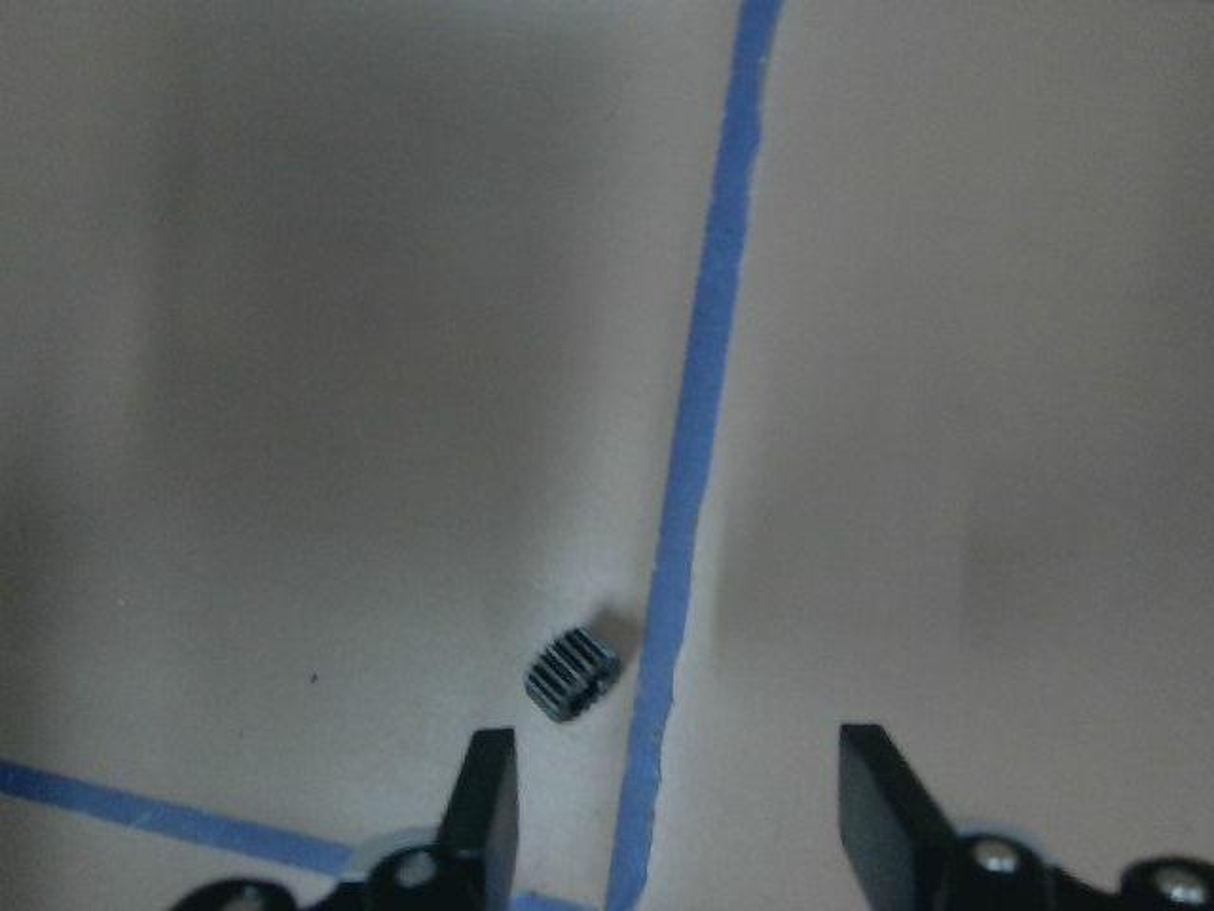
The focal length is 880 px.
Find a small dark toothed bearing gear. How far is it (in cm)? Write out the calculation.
Pixel: (575, 669)
Edges: (539, 706), (602, 643)
Apparent size = sqrt((602 - 539)^2 + (706 - 643)^2) = 89 px
Real size ≈ 2.3 cm
Distance from the camera = focal length * real size / apparent size = 880 * 2.3 / 89 = 22.7 cm
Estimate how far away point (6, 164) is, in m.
0.258
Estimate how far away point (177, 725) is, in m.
0.252
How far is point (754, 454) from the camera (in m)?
0.216
